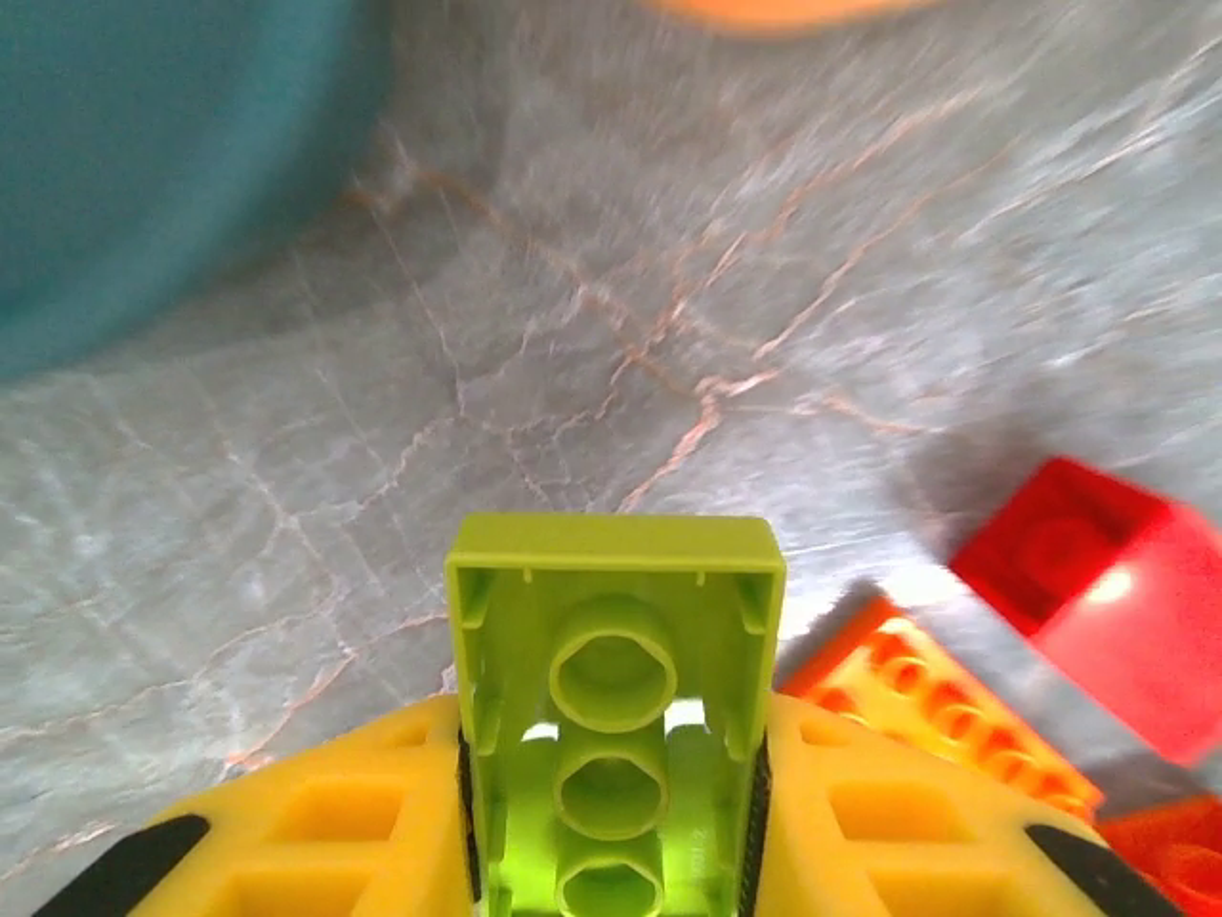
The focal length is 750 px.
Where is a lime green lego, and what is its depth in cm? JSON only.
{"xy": [600, 625], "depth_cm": 7.2}
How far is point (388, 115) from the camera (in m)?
0.126
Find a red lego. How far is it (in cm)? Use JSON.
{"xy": [1100, 568], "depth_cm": 12.0}
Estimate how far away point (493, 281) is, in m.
0.134
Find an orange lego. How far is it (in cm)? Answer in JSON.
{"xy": [884, 673], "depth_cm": 14.5}
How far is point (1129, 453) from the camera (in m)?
0.145
